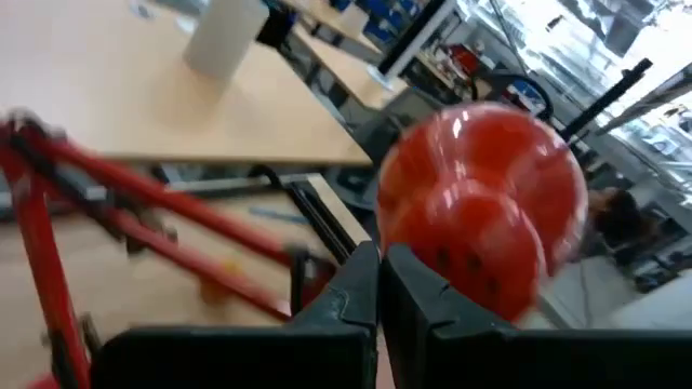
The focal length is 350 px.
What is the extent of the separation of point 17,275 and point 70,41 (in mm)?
612

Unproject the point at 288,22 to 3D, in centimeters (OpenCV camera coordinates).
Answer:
(-50.4, -147.1, 292.3)

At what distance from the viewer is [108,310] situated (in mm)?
428

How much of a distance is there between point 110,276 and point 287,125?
0.801m

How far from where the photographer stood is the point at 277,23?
113.37 inches

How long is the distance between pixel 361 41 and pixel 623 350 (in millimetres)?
3773

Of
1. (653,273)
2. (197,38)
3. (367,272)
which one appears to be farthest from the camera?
(653,273)

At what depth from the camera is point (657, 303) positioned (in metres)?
4.046

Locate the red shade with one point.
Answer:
[482,205]

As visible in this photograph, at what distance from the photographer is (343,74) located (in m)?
2.305

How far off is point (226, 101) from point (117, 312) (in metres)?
0.730

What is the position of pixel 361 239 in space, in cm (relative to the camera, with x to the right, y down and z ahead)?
(3.5, 10.8, 90.6)

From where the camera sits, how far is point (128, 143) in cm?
66.4

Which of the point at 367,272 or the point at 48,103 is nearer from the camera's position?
the point at 367,272

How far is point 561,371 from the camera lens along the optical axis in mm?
36

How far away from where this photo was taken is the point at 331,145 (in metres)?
1.305

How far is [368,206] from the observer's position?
1814 millimetres

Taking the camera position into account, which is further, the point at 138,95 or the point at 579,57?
the point at 579,57
